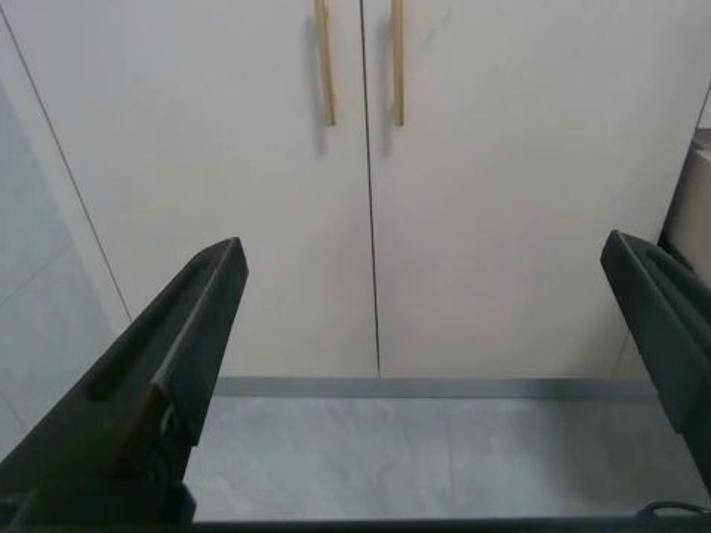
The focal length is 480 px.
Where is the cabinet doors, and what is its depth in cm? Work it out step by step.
Position in the image: (357, 147)
Edges: (79, 193), (367, 179)
Span in the image = sqrt((367 - 79)**2 + (193 - 179)**2) = 288 px
Actual span ~ 39.4 cm
Depth = focal length * actual span / span in the image = 480 * 39.4 / 288 = 65.7 cm
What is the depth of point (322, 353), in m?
0.839
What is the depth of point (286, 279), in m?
0.742
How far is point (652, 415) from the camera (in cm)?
92.0
